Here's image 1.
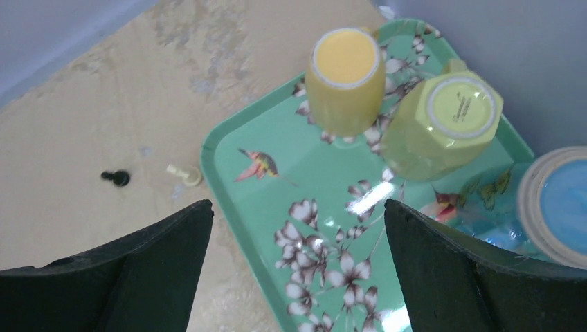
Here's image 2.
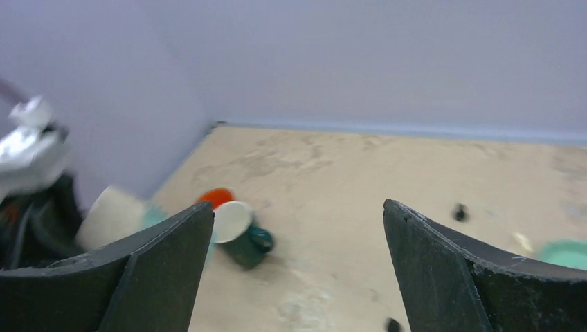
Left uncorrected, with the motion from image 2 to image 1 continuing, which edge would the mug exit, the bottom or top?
top
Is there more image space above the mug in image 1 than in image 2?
no
